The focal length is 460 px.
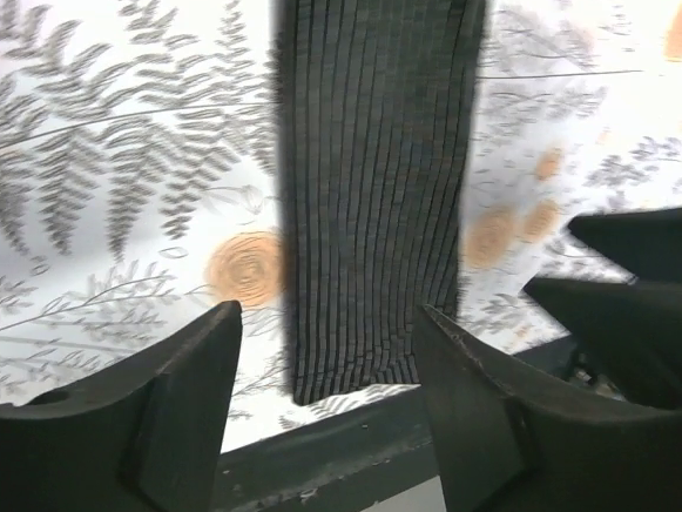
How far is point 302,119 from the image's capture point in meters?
0.182

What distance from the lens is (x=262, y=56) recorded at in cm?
16.3

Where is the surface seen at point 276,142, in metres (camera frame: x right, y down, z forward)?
(-0.025, -0.045, 0.181)

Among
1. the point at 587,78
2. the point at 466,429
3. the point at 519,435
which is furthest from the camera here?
the point at 587,78

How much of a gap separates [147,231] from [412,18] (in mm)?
133

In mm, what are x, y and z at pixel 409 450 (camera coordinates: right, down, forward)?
(52, 148, 350)

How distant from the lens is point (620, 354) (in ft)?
0.614

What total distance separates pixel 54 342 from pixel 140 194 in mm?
68

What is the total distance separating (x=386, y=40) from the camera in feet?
0.601

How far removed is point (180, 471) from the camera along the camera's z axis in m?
0.094

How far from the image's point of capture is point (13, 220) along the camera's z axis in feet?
0.484

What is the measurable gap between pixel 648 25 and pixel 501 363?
0.257 m

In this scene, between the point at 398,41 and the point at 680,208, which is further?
the point at 680,208

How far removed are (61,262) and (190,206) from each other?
0.050 metres

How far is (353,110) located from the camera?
7.52 inches

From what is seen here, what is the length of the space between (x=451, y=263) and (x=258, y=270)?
113mm

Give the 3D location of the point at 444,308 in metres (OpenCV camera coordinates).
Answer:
(0.062, 0.031, 0.276)

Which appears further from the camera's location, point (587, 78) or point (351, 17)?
point (587, 78)

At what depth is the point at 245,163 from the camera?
17.9cm

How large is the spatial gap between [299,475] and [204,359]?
220 millimetres

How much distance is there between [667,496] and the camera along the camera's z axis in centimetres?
4.5

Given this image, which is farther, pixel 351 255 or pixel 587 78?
pixel 587 78

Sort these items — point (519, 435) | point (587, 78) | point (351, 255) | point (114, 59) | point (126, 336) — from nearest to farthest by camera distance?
point (519, 435)
point (114, 59)
point (126, 336)
point (351, 255)
point (587, 78)
